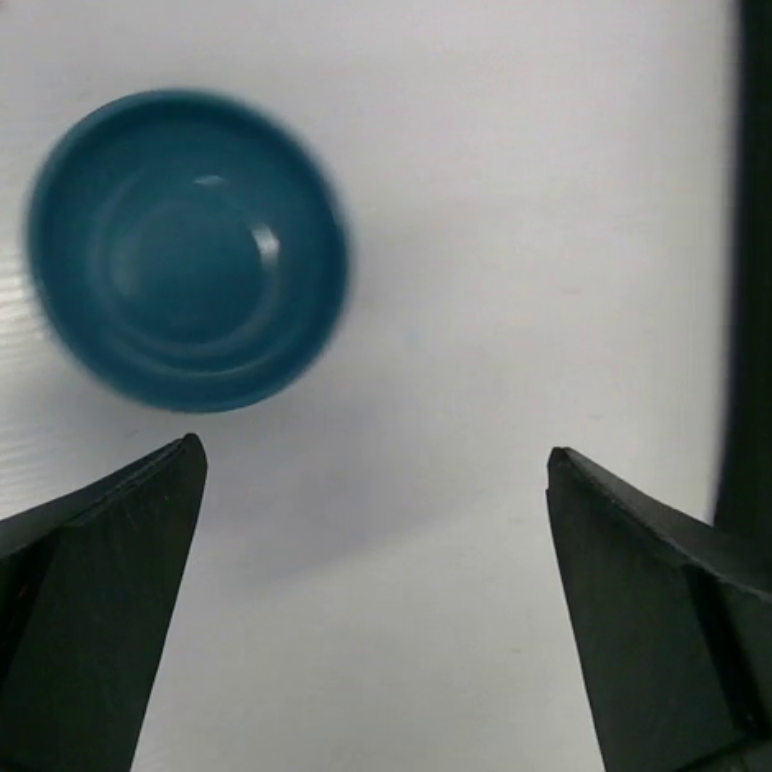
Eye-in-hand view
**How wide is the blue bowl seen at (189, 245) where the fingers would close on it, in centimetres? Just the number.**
11.9

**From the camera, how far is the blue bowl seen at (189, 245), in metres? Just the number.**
0.264

